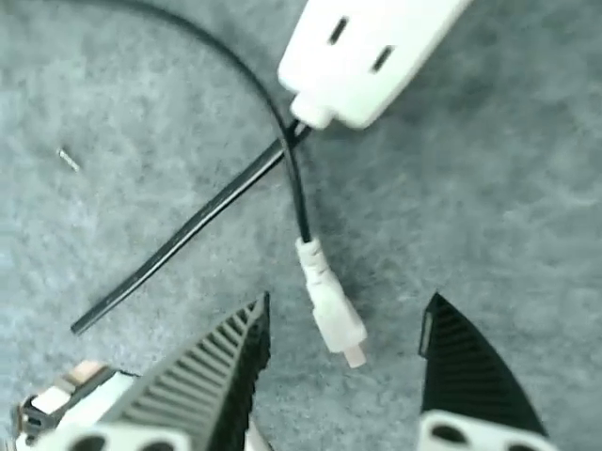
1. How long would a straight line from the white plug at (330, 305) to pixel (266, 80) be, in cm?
7.2 cm
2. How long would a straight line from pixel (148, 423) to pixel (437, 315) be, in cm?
7.3 cm
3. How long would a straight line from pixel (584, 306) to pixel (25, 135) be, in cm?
19.9 cm
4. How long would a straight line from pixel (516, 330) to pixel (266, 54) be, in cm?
13.5 cm
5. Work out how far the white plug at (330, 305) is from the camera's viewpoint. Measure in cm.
13.7 cm
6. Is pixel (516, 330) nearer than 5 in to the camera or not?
no
